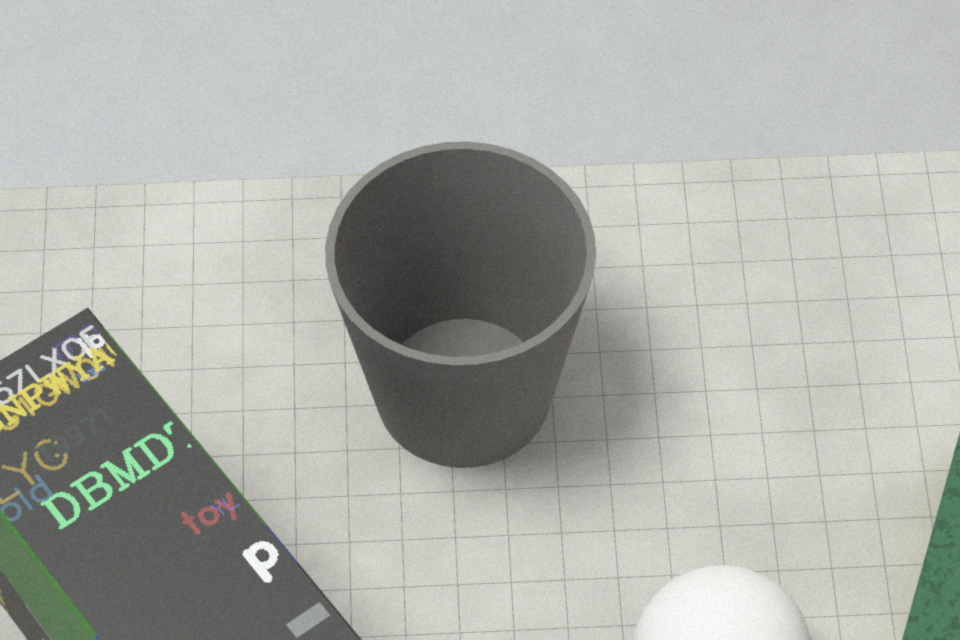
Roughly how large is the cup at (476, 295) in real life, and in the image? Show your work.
True size ≈ 10.8 cm
Edge pixels: (420, 147), (531, 439)
Apparent size = √((531 - 420)² + (439 - 147)²) = 312 px
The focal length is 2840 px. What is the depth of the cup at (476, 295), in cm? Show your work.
Depth = focal length · true size / apparent size = 2840 · 10.8 / 312 = 98.3 cm
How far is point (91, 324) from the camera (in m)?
0.874
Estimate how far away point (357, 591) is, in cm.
93.6
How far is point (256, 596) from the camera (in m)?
0.822
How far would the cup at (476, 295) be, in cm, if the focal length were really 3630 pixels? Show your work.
Depth = focal length · true size / apparent size = 3630 · 10.8 / 312 = 125.7 cm
